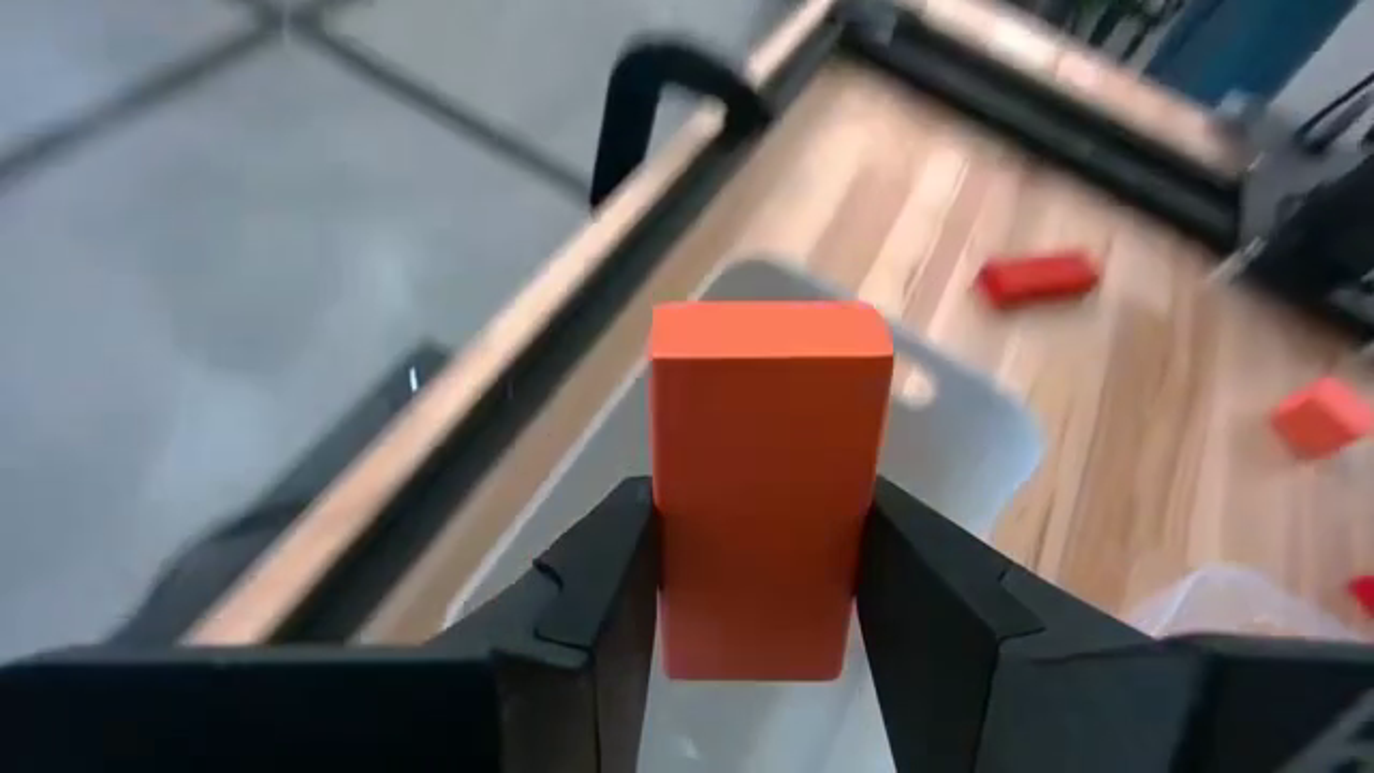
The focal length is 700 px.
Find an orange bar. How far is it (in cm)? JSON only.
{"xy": [767, 482], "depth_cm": 9.0}
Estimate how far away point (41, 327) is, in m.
1.145
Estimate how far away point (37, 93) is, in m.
1.384
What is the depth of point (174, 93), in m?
1.461
